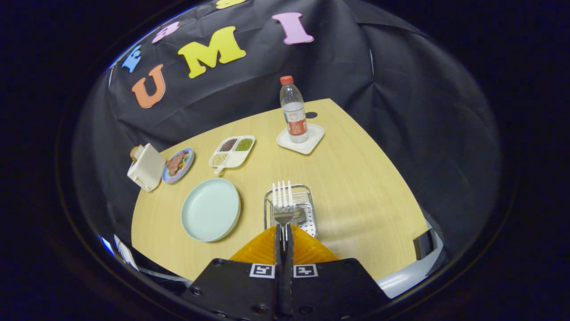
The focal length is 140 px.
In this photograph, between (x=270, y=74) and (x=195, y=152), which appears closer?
(x=195, y=152)

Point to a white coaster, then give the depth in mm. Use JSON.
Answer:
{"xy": [301, 139], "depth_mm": 424}

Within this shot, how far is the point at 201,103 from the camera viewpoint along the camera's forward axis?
0.67 meters

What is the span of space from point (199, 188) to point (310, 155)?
34.6cm

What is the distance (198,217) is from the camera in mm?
305

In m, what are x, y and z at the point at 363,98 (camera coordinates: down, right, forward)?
(-0.482, 0.479, 0.739)

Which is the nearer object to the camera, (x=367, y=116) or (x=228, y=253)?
(x=228, y=253)

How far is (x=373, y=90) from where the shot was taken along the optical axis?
0.68 meters

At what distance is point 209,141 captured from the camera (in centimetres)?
60.9

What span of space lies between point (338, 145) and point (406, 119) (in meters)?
0.55

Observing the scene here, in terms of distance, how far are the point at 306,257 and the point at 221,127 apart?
77.1cm

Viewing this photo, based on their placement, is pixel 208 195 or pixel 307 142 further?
pixel 307 142

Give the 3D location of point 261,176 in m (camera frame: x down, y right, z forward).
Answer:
(0.040, -0.074, 0.382)

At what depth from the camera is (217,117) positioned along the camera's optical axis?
2.515 feet

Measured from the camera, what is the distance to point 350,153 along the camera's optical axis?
1.236ft

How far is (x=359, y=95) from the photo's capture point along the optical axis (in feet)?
2.40

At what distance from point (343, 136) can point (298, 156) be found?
168mm

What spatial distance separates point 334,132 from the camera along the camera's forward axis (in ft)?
1.49
